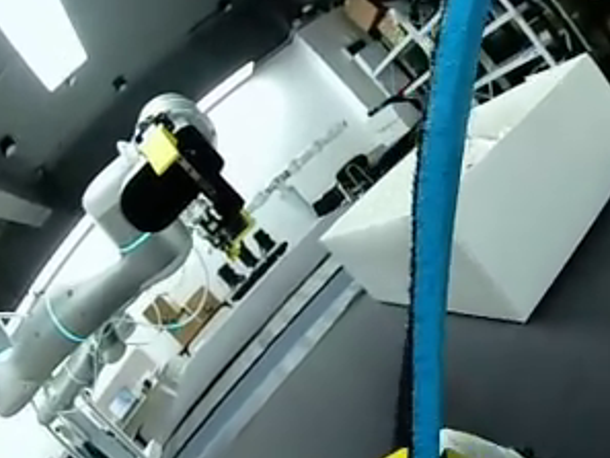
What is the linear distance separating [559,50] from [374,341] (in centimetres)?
308.3

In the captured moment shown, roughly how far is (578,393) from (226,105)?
4807 mm

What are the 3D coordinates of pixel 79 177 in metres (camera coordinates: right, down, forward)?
(-2.587, -0.646, 4.384)

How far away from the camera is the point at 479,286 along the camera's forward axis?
1.196 feet

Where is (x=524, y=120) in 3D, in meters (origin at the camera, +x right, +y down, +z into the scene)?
(0.195, -0.107, 0.353)

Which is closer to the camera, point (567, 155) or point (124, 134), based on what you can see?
point (567, 155)

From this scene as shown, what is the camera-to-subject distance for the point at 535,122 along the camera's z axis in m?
0.358

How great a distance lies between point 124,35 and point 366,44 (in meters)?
2.794

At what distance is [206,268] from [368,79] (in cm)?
276.7

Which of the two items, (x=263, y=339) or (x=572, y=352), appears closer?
(x=572, y=352)

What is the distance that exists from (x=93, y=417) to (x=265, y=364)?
122.3 cm

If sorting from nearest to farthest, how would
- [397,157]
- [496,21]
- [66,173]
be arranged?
[496,21]
[397,157]
[66,173]

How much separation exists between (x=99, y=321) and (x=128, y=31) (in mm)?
3978

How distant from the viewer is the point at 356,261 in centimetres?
62.2

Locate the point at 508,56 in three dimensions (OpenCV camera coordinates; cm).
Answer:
(181.5, -173.8, 359.7)

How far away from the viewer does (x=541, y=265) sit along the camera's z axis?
1.161 ft

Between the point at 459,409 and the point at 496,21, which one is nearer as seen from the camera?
the point at 459,409

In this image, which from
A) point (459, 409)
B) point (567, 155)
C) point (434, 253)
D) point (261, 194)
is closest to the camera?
point (434, 253)

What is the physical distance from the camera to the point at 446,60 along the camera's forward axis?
68 millimetres

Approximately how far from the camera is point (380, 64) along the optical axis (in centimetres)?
470.9

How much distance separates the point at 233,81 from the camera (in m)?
4.649

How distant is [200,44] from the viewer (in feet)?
15.215

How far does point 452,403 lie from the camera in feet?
1.117
